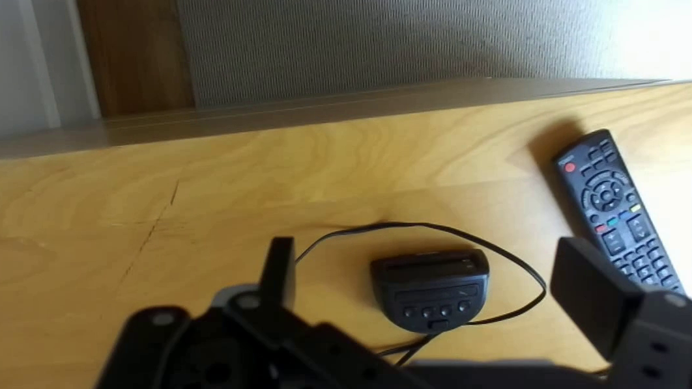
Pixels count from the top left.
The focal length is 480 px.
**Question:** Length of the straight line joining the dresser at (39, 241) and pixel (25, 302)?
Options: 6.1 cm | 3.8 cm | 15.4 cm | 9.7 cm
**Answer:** 6.1 cm

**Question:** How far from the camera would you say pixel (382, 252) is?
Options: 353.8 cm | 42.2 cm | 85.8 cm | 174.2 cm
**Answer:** 42.2 cm

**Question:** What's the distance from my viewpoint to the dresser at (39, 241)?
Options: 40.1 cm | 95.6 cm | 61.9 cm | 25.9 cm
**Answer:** 40.1 cm

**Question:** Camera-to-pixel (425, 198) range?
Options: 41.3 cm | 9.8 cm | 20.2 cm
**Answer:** 41.3 cm

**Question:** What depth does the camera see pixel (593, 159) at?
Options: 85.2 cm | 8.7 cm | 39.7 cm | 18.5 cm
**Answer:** 39.7 cm

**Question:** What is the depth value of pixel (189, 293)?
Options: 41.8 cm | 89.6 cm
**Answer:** 41.8 cm

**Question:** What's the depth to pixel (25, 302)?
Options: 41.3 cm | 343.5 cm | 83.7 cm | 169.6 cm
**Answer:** 41.3 cm

